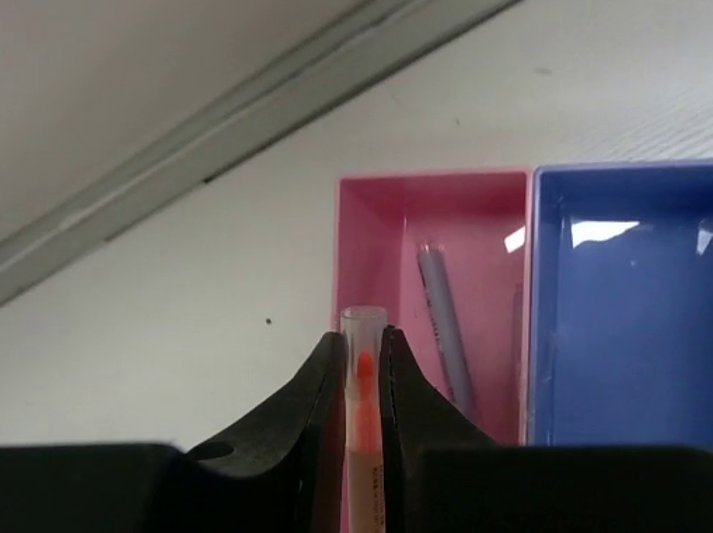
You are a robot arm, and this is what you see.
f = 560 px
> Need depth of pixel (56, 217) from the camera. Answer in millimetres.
approx. 386 millimetres
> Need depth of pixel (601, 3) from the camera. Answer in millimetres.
approx. 243 millimetres
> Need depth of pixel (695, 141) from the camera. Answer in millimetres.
approx. 225 millimetres
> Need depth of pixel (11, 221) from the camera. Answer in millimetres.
approx. 394 millimetres
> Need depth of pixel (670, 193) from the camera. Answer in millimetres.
approx. 200 millimetres
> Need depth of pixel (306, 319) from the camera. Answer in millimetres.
approx. 296 millimetres
